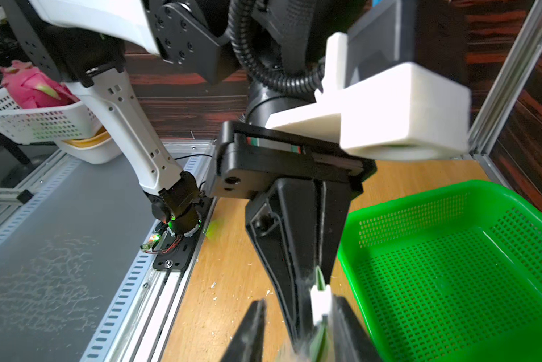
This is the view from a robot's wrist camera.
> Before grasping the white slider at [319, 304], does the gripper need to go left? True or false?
false
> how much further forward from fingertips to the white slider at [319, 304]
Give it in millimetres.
I'd say 15 millimetres.
